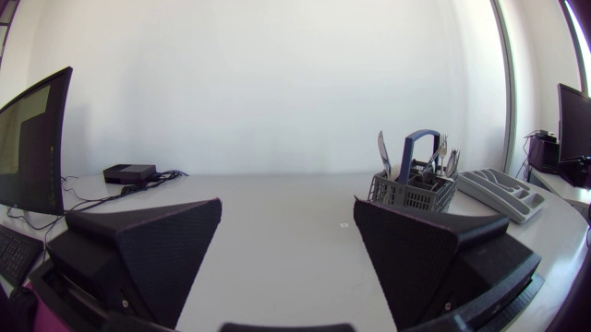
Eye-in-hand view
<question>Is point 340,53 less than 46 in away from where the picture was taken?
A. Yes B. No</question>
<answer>A. Yes</answer>
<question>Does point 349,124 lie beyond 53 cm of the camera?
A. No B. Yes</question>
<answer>B. Yes</answer>
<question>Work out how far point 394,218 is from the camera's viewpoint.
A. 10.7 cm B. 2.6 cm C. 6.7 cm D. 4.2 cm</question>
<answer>C. 6.7 cm</answer>
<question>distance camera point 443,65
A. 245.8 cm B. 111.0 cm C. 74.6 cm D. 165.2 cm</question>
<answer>C. 74.6 cm</answer>
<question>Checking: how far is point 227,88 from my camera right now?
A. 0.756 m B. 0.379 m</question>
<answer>A. 0.756 m</answer>
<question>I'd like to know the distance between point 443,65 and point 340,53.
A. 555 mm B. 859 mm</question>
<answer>A. 555 mm</answer>
